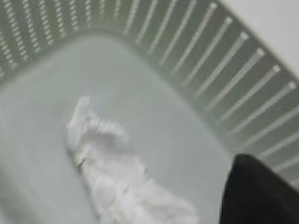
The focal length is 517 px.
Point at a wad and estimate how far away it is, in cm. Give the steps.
Position in the image: (123, 182)
Edge pixels: (94, 208), (143, 163)
Apparent size = sqrt((143 - 94)^2 + (208 - 163)^2) = 67 px
Real size: about 3.9 cm
Depth = focal length * real size / apparent size = 517 * 3.9 / 67 = 30.1 cm
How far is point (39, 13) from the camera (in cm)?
29.4
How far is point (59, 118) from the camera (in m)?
0.318
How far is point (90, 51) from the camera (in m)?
0.334
